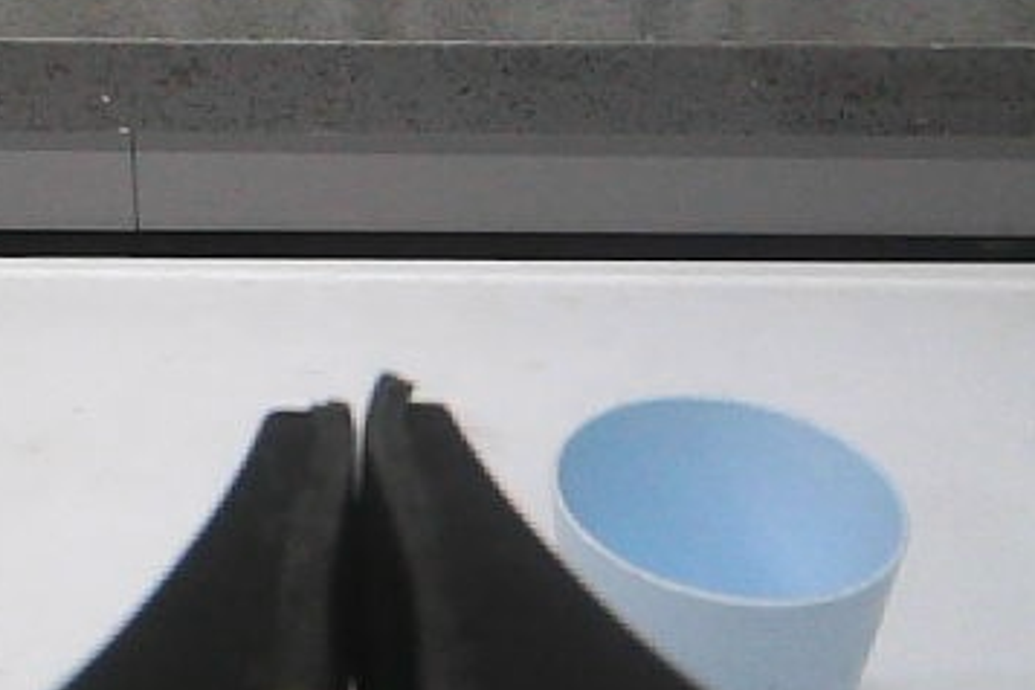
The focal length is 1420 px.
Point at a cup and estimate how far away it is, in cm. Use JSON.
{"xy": [720, 523], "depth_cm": 36.3}
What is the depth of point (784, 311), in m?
0.556
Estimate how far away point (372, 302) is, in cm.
55.9
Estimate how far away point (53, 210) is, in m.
0.597
